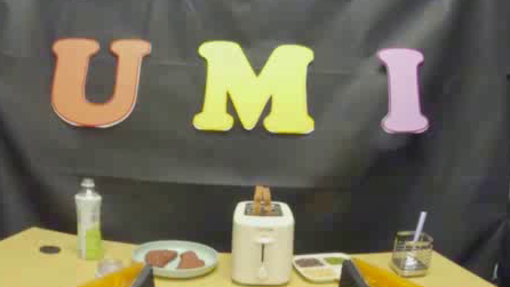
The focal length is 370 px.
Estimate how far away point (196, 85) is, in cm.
104.0
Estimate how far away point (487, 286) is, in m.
0.582
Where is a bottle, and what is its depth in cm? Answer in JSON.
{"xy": [86, 201], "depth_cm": 75.2}
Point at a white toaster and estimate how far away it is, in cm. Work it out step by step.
Pixel: (259, 230)
Edge pixels: (232, 242), (293, 244)
Span in pixels = √((293 − 232)² + (244 − 242)²) = 61 px
Actual span ≈ 12.2 cm
Distance from the camera = focal length × actual span / span in pixels = 370 × 12.2 / 61 = 74.0 cm
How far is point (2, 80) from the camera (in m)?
0.937
